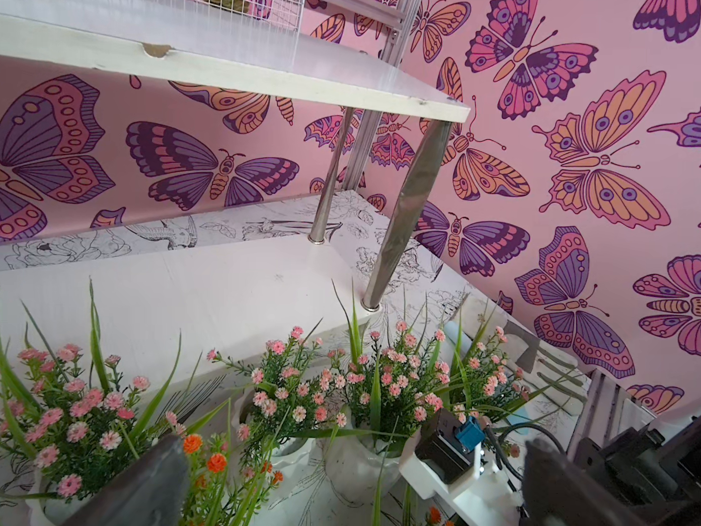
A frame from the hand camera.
State whether the metal leg at (419, 179) appears left or right of the gripper. right
Would you say the end effector should go up or down, in its camera view, to point directly at the white pot at (353, 464)? down
Distance the end effector must still advance to draw even with the metal leg at (419, 179), in cm? 34.1 cm
